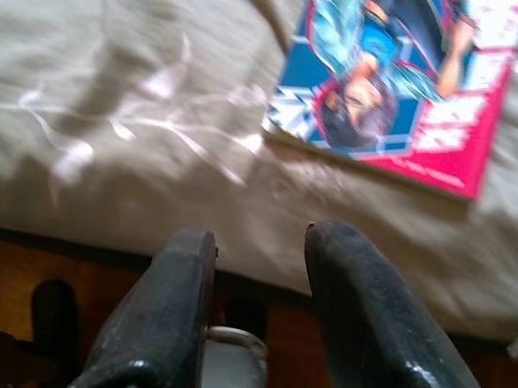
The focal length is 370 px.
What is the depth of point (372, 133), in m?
0.249
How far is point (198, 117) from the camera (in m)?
0.249
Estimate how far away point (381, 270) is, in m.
0.070
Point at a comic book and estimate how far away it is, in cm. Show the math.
Pixel: (400, 84)
Edges: (292, 39), (502, 101)
Size in the image = √((502 − 292)² + (101 − 39)²) = 219 px
Real size ≈ 15.0 cm
Distance from the camera = focal length × real size ÷ size in the image = 370 × 15.0 ÷ 219 = 25.3 cm
